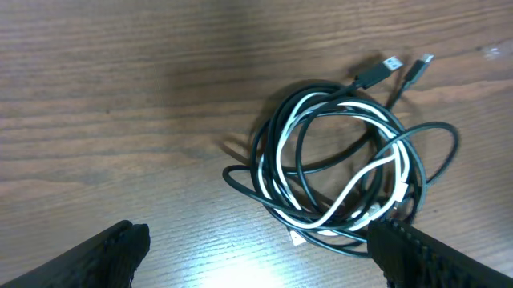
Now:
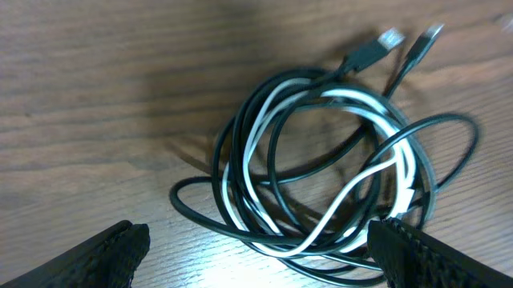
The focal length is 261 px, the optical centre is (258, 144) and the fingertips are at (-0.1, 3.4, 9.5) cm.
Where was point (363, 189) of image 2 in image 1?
[367, 182]
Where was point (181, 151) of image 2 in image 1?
[224, 145]
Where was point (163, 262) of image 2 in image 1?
[206, 233]
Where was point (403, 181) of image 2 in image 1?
[400, 176]
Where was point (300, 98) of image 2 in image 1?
[321, 107]
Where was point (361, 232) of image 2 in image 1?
[364, 216]
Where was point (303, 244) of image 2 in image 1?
[319, 220]
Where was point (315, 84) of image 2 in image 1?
[332, 97]
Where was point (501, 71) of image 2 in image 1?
[482, 92]
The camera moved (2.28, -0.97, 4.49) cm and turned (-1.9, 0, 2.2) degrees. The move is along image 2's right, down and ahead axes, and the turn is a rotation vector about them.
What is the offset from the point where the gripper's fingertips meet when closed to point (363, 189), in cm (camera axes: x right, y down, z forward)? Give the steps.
In image 1: (367, 182)
Lens distortion: small
Corrected for the turn = (367, 182) rotated by (1.9, 0, -2.2) degrees = (368, 169)
Parallax in y = 169 − 189 = -20 px
Pixels from centre = 169 − 144 = 25 px
Depth = (focal length × move down − pixels from centre × move ahead) / parallax = (261 × (-0.97) − 25 × 4.49) / (-20) = (-253.17 − 112.25) / (-20) = -365.42 / (-20) = 18.3 cm
Right of the camera = (x − centre x) × depth / focal length = (363 − 258) × 18.3 / 261 = 7.4 cm
Down from the camera = (y − centre y) × depth / focal length = (189 − 144) × 18.3 / 261 = 3.2 cm
From the fingertips = (right, down, depth) − fingertips = (7.4, 3.2, 18.3) − (-0.1, 3.4, 9.5) = (7.5, -0.2, 8.8) cm
Is that point where the fingertips would close? no
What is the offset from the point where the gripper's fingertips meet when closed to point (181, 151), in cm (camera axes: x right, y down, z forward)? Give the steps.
In image 1: (224, 145)
Lens distortion: small
Corrected for the turn = (224, 145) rotated by (1.9, 0, -2.2) degrees = (224, 138)
Parallax in x = 224 − 181 = 43 px
Pixels from centre = 224 − 258 = -34 px
Depth = (focal length × move right − pixels from centre × move ahead) / parallax = (261 × 2.28 − (-34) × 4.49) / 43 = (595.08 − (-152.66)) / 43 = 747.74 / 43 = 17.4 cm
Right of the camera = (x − centre x) × depth / focal length = (181 − 258) × 17.4 / 261 = -5.1 cm
Down from the camera = (y − centre y) × depth / focal length = (151 − 144) × 17.4 / 261 = 0.5 cm
From the fingertips = (right, down, depth) − fingertips = (-5.1, 0.5, 17.4) − (-0.1, 3.4, 9.5) = (-5.0, -2.9, 7.9) cm
Is that point where the fingertips would close? no
